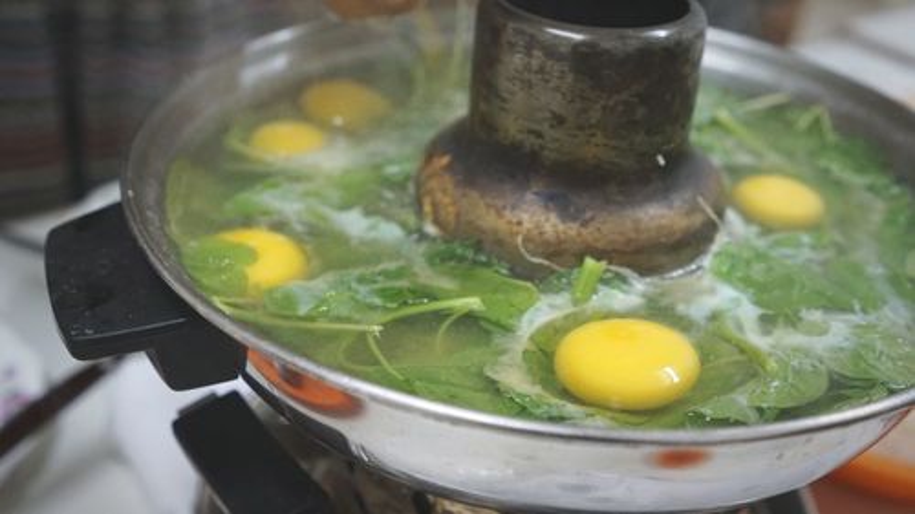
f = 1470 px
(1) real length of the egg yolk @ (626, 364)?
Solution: 4.1 cm
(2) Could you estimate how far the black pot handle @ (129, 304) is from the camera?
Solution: 40.8 cm
